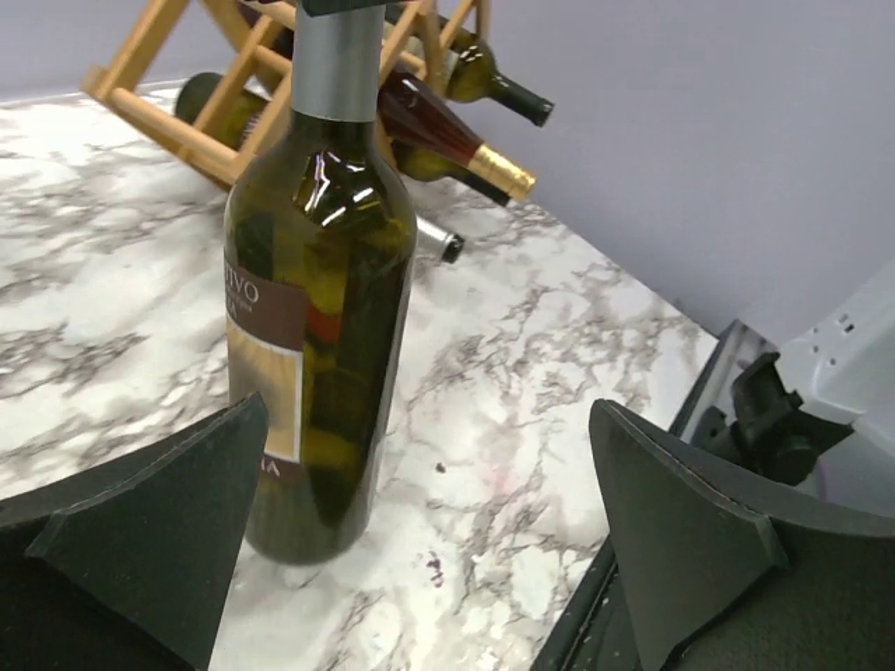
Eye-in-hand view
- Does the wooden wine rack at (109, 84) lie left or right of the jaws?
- left
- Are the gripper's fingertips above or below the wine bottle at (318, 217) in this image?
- below
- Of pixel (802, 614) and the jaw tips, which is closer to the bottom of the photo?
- pixel (802, 614)
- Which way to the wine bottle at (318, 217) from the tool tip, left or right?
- left
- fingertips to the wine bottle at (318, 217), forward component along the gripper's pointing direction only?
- 0.067 metres
